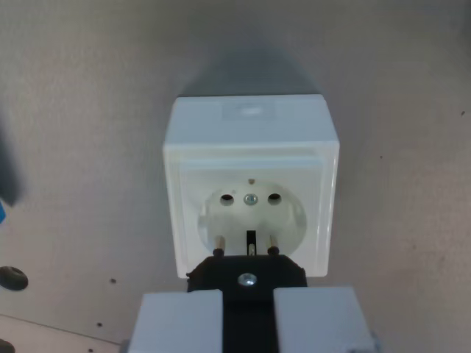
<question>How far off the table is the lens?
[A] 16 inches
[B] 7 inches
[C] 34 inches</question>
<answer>B</answer>
